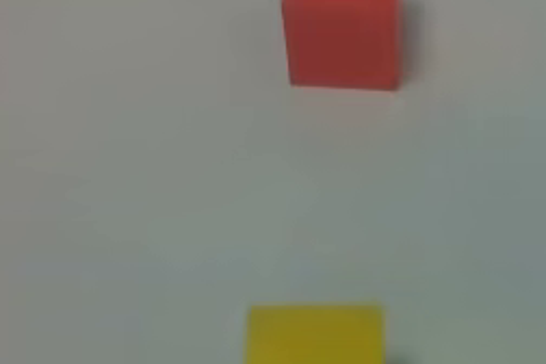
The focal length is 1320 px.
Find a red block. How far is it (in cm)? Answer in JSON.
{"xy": [341, 3], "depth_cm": 45.1}
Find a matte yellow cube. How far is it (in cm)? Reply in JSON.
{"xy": [317, 358], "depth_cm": 36.0}
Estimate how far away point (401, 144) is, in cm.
46.6
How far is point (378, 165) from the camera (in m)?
0.460
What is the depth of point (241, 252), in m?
0.435
